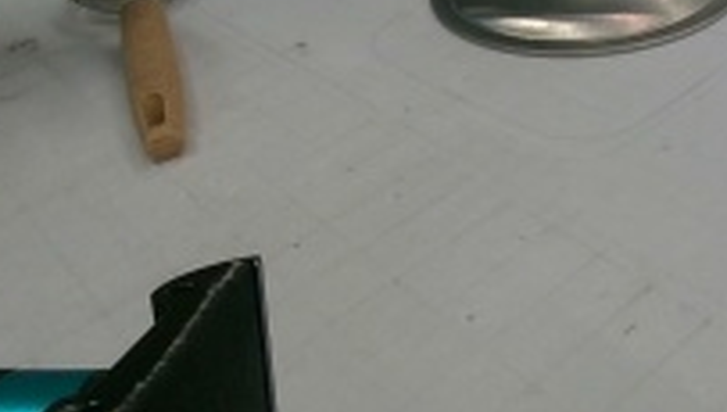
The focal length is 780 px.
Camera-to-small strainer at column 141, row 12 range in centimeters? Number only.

39.5

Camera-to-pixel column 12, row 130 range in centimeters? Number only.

36.1

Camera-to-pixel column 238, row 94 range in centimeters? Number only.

34.7

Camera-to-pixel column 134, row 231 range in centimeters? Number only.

28.5

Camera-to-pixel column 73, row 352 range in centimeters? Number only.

24.2

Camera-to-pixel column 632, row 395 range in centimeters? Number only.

18.5

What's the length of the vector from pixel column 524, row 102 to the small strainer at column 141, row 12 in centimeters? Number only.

19.8

